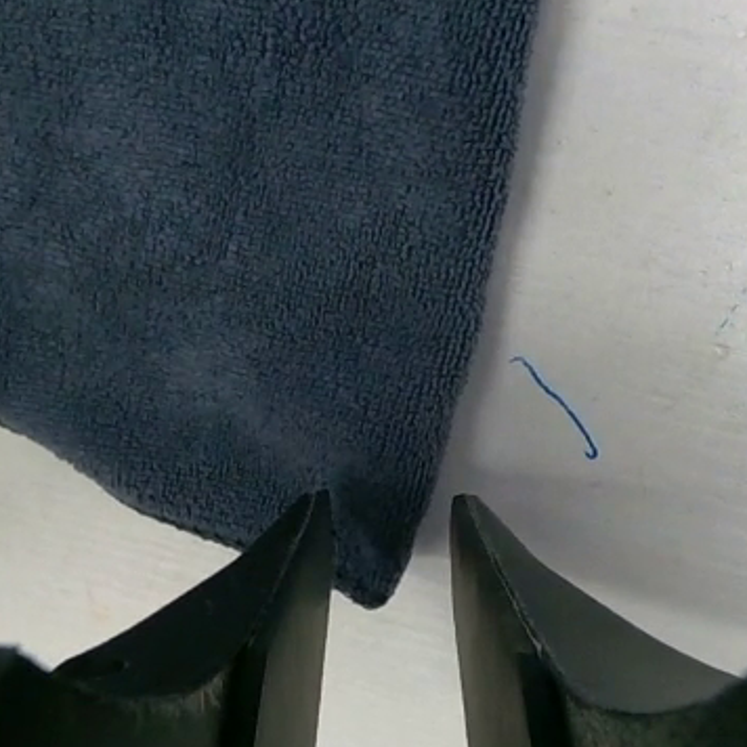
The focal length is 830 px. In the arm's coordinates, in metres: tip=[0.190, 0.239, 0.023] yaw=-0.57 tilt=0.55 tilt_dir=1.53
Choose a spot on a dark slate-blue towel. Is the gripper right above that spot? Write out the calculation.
Dark slate-blue towel: at (131, 181)
Going straight down, the gripper lands at: (404, 490)
Error right in the picture ≈ -0.053 m
Error up in the picture ≈ 0.055 m
Picture right, in the arm's axes = (cos(yaw), sin(yaw)) = (cos(-0.57), sin(-0.57)) = (0.842, -0.540)
Picture up, in the arm's axes = (-sin(yaw), cos(yaw)) = (0.540, 0.842)
Move = error right × picture right + error up × picture up = -0.053 × (0.842, -0.540) + 0.055 × (0.540, 0.842) = (-0.015, 0.075) m
Target = tip + move = (0.190, 0.239) + (-0.015, 0.075) = (0.175, 0.314) m
Distance to move = √((-0.015)² + 0.075²) = 0.076 m
Lined up (within 0.02 m)? 0.076 ≥ 0.02, so no
